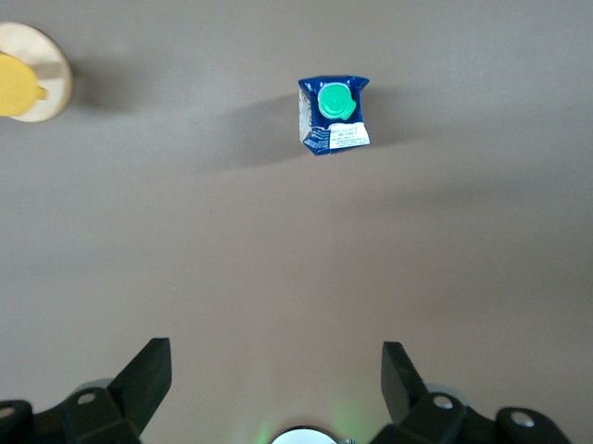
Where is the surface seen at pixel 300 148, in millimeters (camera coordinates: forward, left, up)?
(539, -2, 116)

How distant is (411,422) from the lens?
9.3 cm

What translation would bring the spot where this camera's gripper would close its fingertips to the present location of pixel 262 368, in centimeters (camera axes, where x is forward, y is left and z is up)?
(49.2, 5.7, -19.9)

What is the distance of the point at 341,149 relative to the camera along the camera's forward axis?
34.6cm

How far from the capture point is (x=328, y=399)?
2.209 ft

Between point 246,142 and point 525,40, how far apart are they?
0.416m

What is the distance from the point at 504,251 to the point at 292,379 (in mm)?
432

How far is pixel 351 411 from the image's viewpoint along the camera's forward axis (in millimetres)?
681

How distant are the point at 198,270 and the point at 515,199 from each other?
0.522m

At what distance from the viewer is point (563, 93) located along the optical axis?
20.16 inches

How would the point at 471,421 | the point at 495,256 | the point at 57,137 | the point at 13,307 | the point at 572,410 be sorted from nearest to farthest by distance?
the point at 471,421, the point at 57,137, the point at 495,256, the point at 13,307, the point at 572,410

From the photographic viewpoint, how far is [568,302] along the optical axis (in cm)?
60.9

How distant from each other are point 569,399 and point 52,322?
0.957m

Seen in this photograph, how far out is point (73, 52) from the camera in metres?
0.504

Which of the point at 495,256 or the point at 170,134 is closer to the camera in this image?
the point at 170,134

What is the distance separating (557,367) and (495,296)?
19.8cm

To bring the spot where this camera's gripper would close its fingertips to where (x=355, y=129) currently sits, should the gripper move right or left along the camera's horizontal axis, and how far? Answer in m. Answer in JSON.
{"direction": "right", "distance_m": 0.063}

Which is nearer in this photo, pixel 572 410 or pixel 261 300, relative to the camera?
pixel 261 300

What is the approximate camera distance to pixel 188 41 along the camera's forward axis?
1.634 ft

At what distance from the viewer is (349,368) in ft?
2.144

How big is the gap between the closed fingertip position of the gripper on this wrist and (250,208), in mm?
419

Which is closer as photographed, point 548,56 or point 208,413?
point 548,56

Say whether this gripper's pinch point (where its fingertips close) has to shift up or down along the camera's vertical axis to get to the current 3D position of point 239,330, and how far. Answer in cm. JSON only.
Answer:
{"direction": "down", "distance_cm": 12.3}

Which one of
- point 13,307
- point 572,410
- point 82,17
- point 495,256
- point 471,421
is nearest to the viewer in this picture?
point 471,421

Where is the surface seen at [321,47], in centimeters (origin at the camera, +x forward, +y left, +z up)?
(49.8, -3.0, 24.9)

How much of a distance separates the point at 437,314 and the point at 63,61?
701 mm

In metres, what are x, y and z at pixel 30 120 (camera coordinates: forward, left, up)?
(0.511, 0.387, 0.152)
